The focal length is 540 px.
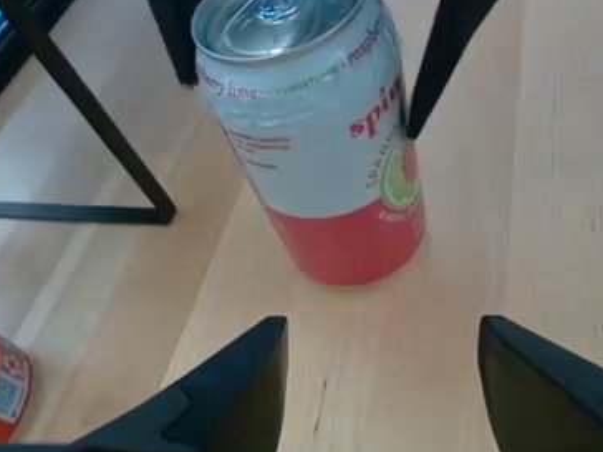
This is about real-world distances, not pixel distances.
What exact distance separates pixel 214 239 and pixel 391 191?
11.7 centimetres

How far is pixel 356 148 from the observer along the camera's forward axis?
168mm

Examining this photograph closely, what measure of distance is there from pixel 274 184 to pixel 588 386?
126mm

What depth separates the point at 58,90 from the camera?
40.5 centimetres

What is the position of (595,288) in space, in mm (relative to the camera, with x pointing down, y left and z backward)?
(25, -116, -204)

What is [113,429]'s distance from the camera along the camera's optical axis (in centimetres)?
6.3

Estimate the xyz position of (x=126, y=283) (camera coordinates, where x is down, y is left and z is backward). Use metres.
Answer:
(0.030, 0.088, -0.275)

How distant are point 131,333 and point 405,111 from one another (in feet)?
0.538

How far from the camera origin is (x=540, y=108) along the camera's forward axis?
0.873 feet

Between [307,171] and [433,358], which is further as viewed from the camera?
[433,358]

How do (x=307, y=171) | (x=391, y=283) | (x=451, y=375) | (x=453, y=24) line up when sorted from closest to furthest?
1. (x=453, y=24)
2. (x=307, y=171)
3. (x=451, y=375)
4. (x=391, y=283)

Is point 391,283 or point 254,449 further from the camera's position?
point 391,283

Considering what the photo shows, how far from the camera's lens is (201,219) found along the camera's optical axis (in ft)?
0.944

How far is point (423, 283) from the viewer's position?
0.746 ft

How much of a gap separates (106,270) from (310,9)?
188mm

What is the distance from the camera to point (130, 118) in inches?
14.15

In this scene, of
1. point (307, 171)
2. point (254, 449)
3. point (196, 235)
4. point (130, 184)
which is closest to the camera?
point (254, 449)

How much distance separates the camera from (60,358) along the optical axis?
0.259 m

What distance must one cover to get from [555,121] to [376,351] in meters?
0.146

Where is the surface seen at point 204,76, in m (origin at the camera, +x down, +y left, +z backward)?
(-0.043, 0.028, -0.160)

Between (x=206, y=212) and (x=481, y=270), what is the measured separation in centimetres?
14.5

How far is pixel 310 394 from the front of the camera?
0.212 m

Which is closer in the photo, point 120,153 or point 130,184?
point 120,153
